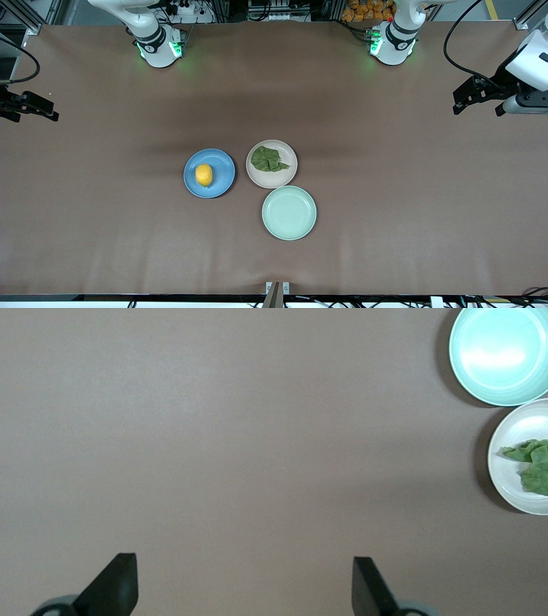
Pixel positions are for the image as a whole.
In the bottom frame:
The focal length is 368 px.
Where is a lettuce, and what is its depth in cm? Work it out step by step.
Position in the image: (540, 466)
Edges: (534, 439), (534, 493)
Apparent size = 493 - 439 = 54 px
Actual size ≈ 9.3 cm
Depth = focal length * actual size / apparent size = 368 * 9.3 / 54 = 63.4 cm
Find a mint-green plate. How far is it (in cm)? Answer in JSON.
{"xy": [509, 344], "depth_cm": 61.2}
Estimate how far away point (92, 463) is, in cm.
64.8
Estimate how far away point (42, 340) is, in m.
0.632
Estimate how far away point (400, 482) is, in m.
0.641
